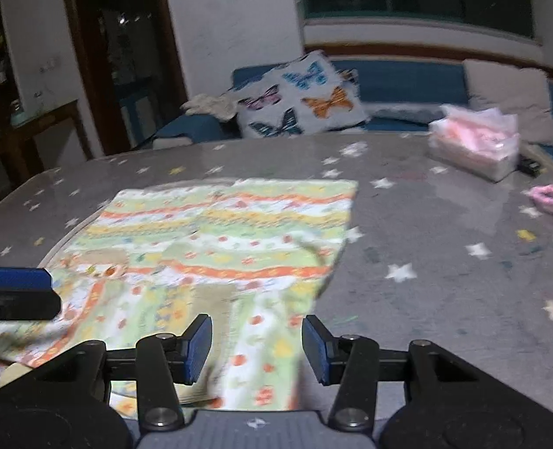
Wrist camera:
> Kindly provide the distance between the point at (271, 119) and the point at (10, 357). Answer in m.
I'd say 1.445 m.
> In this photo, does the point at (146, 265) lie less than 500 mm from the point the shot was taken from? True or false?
True
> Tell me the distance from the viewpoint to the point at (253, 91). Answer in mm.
Approximately 1569 mm.
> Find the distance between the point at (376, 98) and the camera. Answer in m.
Estimated at 1.686 m.
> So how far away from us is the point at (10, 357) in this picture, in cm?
18.3 cm from the camera.
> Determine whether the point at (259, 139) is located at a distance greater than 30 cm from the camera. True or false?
True
